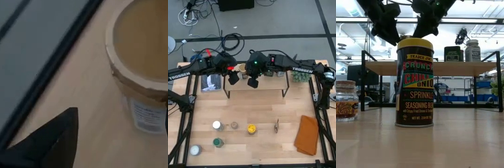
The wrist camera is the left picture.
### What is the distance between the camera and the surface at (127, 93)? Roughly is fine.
Approximately 11 cm.

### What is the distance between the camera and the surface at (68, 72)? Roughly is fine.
Approximately 23 cm.

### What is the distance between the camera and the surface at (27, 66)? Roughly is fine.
Approximately 140 cm.

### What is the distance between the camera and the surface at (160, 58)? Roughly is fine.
Approximately 10 cm.

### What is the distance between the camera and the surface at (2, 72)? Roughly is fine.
Approximately 143 cm.

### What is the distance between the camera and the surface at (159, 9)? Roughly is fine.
Approximately 10 cm.

